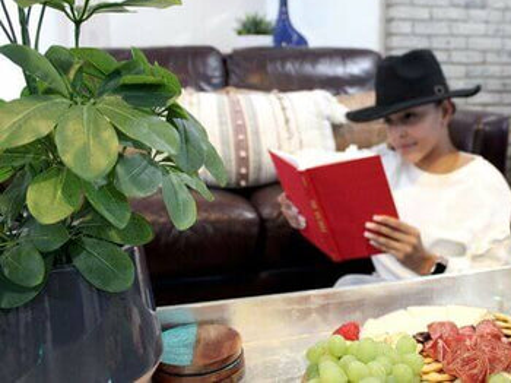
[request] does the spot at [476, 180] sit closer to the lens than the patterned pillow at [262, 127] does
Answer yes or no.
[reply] Yes.
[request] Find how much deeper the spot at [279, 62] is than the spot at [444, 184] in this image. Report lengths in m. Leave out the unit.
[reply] 0.95
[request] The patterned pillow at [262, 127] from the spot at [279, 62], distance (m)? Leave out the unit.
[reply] 0.43
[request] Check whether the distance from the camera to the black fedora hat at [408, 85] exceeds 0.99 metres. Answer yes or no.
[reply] Yes.
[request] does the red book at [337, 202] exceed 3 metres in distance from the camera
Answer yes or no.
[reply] No.
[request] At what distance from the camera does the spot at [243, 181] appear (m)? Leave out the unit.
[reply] 2.80
